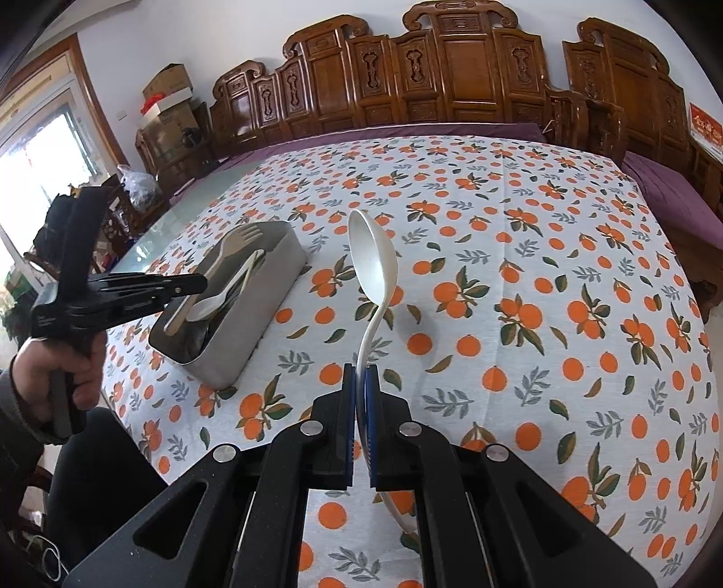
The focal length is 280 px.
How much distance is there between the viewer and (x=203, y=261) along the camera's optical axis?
32.5 centimetres

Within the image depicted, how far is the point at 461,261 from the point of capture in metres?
0.284

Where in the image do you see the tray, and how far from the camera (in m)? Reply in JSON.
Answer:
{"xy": [267, 312], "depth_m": 0.288}

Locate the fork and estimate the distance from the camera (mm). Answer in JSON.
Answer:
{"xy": [235, 241], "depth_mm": 317}

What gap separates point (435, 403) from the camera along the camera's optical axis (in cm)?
19.7

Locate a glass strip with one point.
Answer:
(148,240)

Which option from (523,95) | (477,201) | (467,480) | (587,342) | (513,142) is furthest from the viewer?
(523,95)

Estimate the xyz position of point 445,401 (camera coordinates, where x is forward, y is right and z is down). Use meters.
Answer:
(0.195, 0.065, 0.073)

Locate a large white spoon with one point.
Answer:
(373, 267)

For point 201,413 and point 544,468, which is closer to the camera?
point 544,468

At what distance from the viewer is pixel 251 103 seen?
4.436 ft

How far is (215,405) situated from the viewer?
24.0 centimetres

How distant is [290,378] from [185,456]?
0.471ft

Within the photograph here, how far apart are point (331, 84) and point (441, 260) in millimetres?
1392

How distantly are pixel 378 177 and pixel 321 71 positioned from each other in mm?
1202

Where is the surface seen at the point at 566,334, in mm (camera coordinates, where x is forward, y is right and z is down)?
(197, 183, 26)

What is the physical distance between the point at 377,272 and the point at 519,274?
0.178 meters

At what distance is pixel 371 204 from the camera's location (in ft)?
1.342

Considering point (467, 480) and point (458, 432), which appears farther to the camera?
point (458, 432)

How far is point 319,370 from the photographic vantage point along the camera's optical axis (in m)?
0.241

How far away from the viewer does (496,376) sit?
0.196 metres
